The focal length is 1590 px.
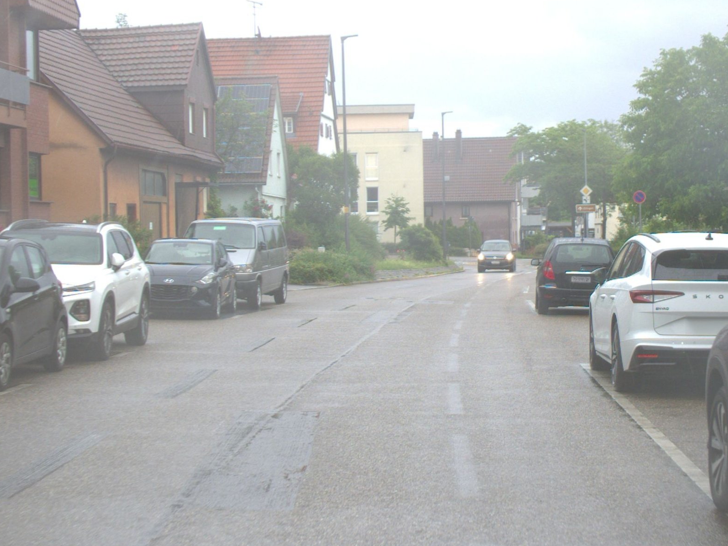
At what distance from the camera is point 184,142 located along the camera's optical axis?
2010 inches

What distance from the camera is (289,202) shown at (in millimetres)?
72633

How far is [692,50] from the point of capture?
59273 mm

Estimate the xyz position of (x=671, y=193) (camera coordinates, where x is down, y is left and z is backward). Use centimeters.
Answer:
(-306, -1197, -6194)

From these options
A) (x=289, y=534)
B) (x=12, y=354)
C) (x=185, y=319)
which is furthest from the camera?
(x=185, y=319)

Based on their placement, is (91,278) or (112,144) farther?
(112,144)

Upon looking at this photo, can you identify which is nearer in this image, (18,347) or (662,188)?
(18,347)

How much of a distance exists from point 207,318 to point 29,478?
64.0ft

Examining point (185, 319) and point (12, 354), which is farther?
point (185, 319)

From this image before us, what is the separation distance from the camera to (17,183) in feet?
115

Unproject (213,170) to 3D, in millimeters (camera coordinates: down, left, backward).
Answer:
(-3606, 5324, -56170)

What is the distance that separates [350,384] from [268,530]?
28.7 ft

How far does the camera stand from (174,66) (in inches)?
2123

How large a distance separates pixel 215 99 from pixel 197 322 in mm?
29081

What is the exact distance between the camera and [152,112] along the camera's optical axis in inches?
2019

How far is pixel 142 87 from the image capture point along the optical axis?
53.3 m

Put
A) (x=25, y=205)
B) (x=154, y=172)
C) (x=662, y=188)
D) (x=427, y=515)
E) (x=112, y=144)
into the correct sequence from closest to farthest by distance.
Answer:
(x=427, y=515), (x=25, y=205), (x=112, y=144), (x=154, y=172), (x=662, y=188)

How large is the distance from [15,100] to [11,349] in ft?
69.2

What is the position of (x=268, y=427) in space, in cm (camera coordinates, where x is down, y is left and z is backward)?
(129, 80, -1336)

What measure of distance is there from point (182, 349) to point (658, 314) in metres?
8.57

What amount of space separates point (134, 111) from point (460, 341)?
26.0 meters

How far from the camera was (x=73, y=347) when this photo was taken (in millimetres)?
17634

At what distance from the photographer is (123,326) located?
1951 cm
